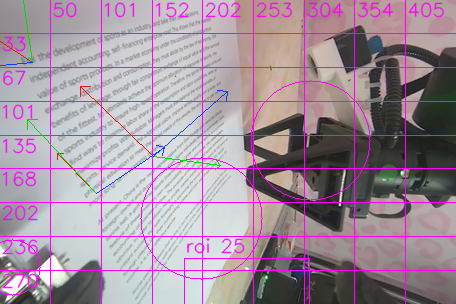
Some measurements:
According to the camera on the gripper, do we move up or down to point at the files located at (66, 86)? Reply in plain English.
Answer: In the picture, up.
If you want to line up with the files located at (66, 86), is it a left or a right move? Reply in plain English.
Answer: Looks like left.
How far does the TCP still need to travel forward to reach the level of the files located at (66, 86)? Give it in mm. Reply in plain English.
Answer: 47 mm.
